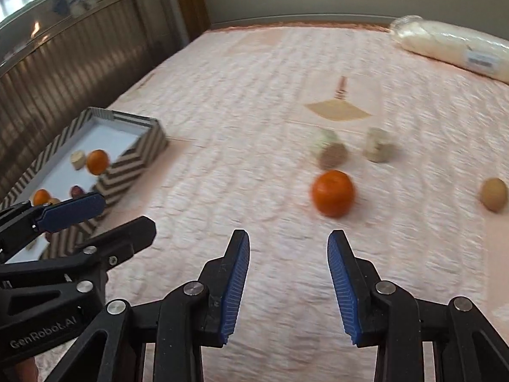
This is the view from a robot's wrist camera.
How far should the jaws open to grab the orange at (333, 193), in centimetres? Around 3.2 centimetres
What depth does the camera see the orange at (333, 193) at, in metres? Around 0.183 metres
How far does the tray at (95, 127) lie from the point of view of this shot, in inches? Around 14.2 inches
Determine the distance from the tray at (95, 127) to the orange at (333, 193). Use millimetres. Around 408 millimetres
